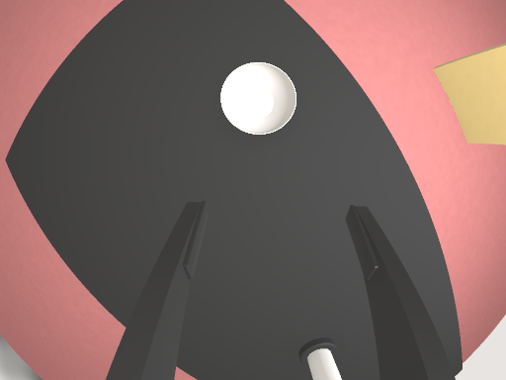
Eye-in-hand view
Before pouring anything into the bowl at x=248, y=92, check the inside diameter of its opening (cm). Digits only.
10.3

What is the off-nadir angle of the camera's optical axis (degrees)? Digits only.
10

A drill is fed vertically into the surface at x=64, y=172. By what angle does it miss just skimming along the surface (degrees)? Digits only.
90

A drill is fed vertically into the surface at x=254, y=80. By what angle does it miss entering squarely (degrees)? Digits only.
42

